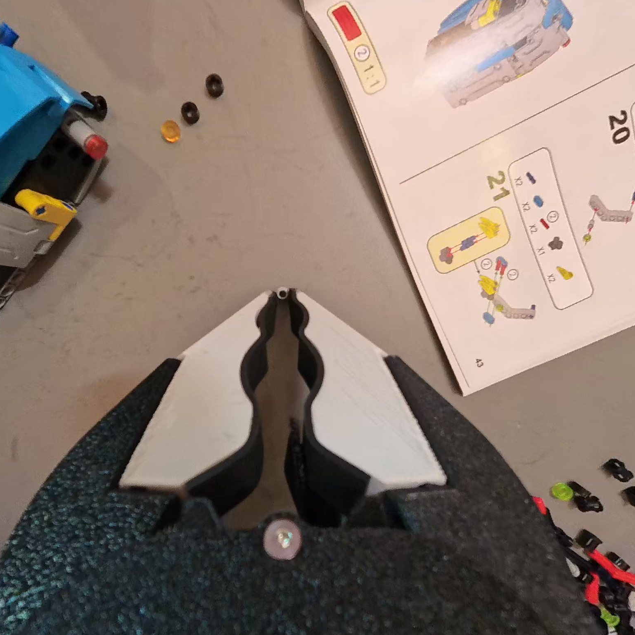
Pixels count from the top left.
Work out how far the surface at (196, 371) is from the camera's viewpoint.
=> The z-distance from the camera to the surface at (196, 371) is 8.7 cm.
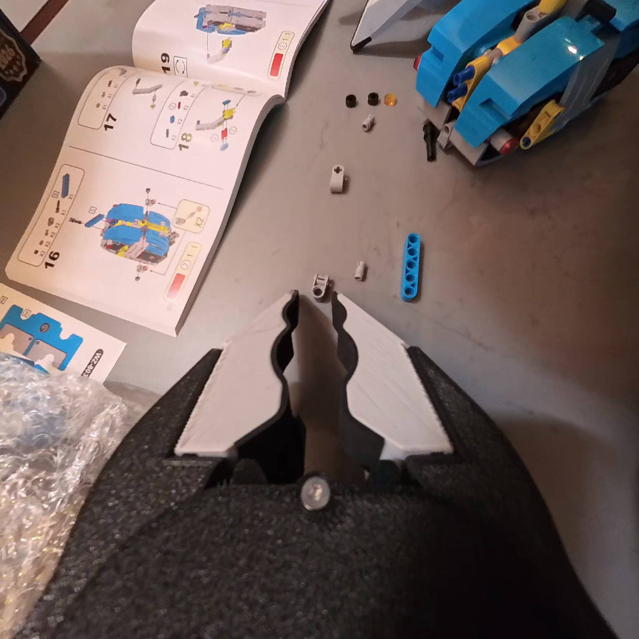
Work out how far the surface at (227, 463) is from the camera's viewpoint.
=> The z-distance from the camera to the surface at (227, 463) is 6.2 cm.
